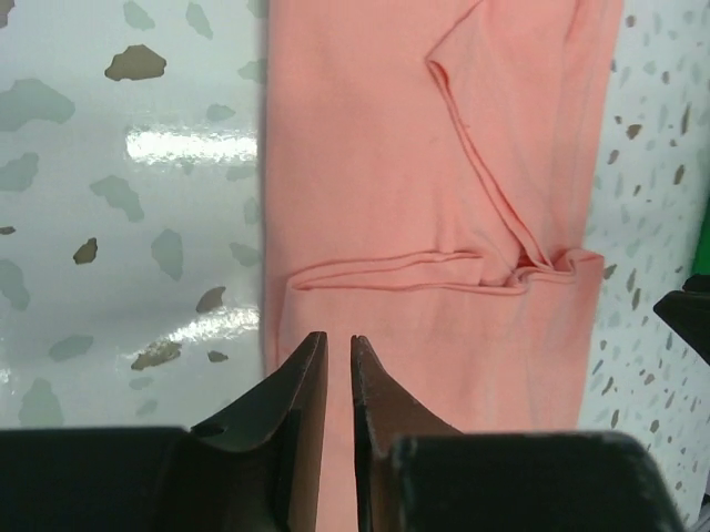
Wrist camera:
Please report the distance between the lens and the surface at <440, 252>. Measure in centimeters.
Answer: 22.3 cm.
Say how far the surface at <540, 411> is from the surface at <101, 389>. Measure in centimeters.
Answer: 26.9 cm.
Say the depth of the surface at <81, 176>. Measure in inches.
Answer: 5.7 in.
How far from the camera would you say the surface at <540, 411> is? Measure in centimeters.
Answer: 30.1 cm.
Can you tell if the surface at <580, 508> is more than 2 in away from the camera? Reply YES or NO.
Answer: NO.
